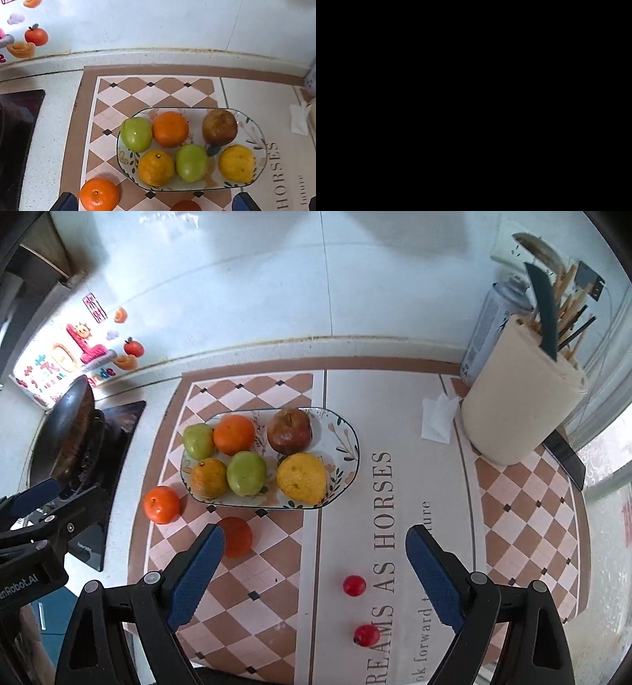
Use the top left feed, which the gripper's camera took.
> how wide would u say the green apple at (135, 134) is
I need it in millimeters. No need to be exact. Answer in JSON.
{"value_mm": 52}
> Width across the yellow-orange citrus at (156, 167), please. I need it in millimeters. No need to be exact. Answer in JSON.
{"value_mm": 57}
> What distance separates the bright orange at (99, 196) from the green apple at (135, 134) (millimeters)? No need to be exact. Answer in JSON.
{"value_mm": 114}
